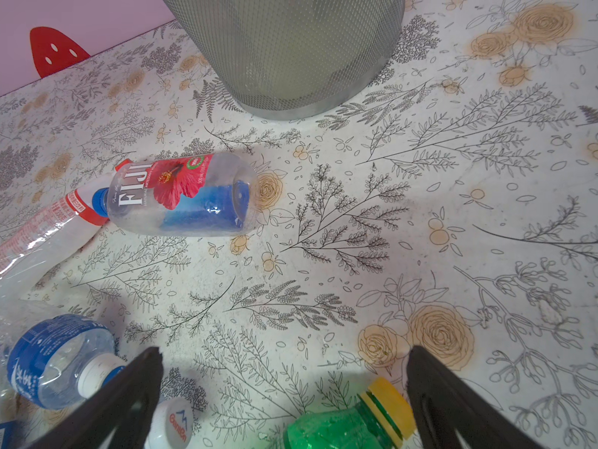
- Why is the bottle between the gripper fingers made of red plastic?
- The bottle between the fingers is green, not red.
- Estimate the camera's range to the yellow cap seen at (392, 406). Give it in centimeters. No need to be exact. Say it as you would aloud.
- fifteen centimetres
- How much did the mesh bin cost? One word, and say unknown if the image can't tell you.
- Unknown
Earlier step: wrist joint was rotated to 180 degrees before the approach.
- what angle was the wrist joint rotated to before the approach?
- 180 degrees
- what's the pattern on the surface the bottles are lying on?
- Flowers and leafy branches
